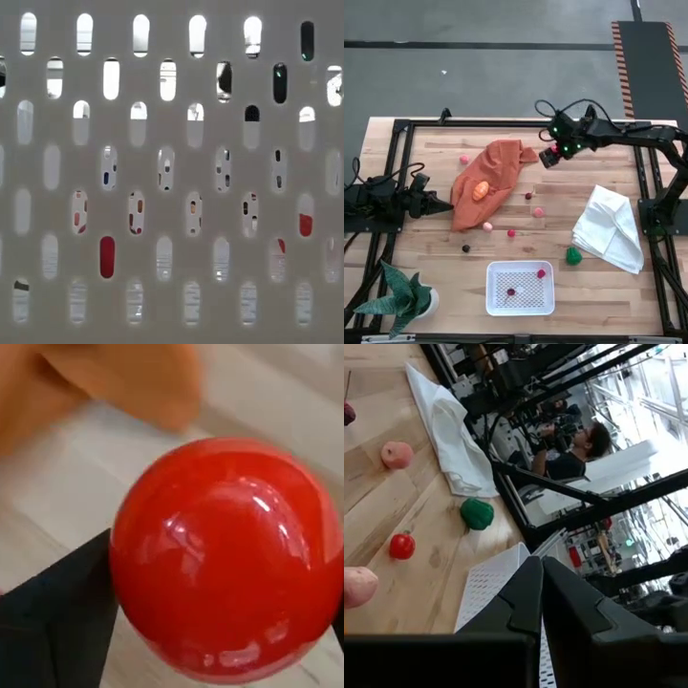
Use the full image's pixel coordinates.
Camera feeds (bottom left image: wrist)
Operator: How broad is the glossy red ball at (227, 558) (inches)? Just the number.
Robot: 2.0
Operator: I'd like the distance from the camera to the glossy red ball at (227, 558). (Unit: inches) Just the number.
Robot: 3.0
